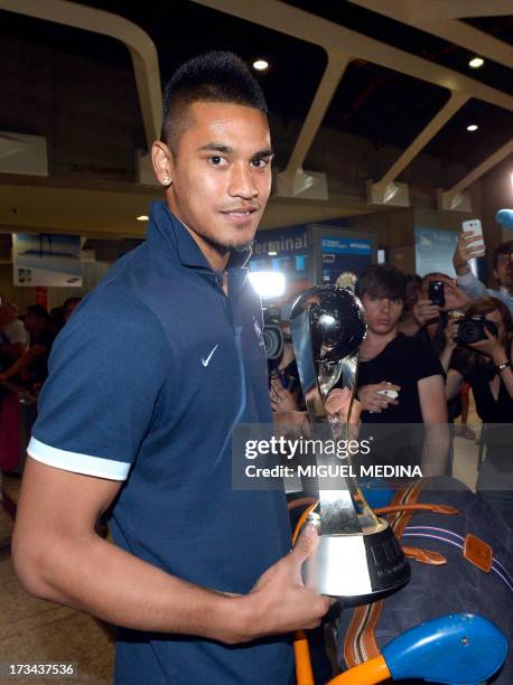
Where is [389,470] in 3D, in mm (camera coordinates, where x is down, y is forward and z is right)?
(484, 2072, 500)

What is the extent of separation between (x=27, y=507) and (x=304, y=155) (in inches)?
349

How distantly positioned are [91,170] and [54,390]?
7.90m

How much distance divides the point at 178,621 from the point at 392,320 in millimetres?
1870

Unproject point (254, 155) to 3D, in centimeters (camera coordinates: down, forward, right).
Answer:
(-30, 89, 0)

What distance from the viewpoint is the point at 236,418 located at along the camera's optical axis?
848 millimetres

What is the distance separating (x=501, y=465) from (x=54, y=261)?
1002 cm

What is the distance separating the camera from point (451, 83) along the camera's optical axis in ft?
26.4

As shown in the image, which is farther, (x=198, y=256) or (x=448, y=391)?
(x=448, y=391)

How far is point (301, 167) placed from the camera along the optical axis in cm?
1002

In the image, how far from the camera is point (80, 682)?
2.12 m

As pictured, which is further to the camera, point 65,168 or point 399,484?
point 65,168

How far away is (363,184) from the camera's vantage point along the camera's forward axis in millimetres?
10961

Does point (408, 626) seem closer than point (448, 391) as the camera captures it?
Yes

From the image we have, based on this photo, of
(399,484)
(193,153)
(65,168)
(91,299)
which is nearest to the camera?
(91,299)

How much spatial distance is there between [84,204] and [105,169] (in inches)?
80.7

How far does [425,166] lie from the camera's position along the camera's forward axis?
12.1 metres

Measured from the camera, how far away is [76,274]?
10859mm

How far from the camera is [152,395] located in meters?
0.71

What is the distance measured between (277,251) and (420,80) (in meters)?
4.99

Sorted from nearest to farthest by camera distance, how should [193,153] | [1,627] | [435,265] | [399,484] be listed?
[193,153], [399,484], [1,627], [435,265]

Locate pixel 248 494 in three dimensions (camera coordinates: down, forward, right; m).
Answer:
(0.24, 0.87, -0.01)

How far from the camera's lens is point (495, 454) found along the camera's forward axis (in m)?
2.24
